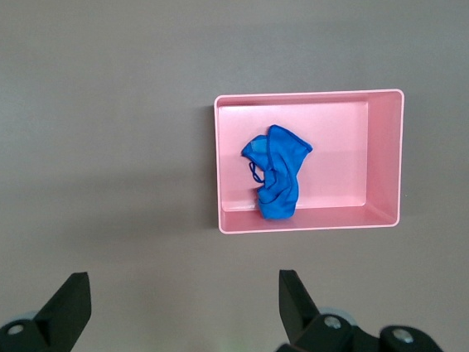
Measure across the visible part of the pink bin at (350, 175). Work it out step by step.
Physical size ≈ 33.1 cm
Opposite edges: (217, 164), (400, 158)
Size in pixels = √((400 − 217)² + (164 − 158)²) = 183 px
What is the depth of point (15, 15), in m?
0.613
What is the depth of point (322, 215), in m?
0.626
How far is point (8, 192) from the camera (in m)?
0.661
